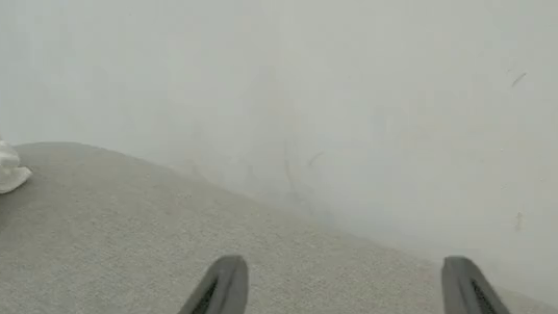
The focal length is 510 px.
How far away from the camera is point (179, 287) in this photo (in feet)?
1.076

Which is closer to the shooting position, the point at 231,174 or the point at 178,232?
the point at 178,232

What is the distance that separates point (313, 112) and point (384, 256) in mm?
208

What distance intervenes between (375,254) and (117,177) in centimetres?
25.5

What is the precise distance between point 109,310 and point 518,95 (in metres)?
0.334

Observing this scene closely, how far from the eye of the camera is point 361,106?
19.65 inches

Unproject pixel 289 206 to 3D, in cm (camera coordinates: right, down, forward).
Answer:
(1.3, 5.9, 60.8)

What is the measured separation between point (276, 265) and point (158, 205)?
0.437 ft

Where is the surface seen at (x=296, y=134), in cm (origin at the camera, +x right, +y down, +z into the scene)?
(1.9, -2.3, 56.5)

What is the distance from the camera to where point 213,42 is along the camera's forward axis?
0.593 meters

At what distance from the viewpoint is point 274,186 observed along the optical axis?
615 millimetres

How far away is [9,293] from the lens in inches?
12.81

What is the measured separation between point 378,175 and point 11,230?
12.53 inches

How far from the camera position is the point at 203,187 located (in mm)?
480

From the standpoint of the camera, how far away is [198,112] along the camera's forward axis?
652mm

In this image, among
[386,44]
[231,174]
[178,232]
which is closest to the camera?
[178,232]

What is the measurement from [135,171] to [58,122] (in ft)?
1.358

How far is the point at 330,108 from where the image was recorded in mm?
524

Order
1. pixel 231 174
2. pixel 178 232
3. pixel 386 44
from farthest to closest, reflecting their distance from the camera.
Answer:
pixel 231 174
pixel 386 44
pixel 178 232

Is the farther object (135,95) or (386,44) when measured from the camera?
(135,95)

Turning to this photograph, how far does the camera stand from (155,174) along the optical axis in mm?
510

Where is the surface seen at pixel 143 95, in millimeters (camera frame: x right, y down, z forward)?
(-174, -78, 706)
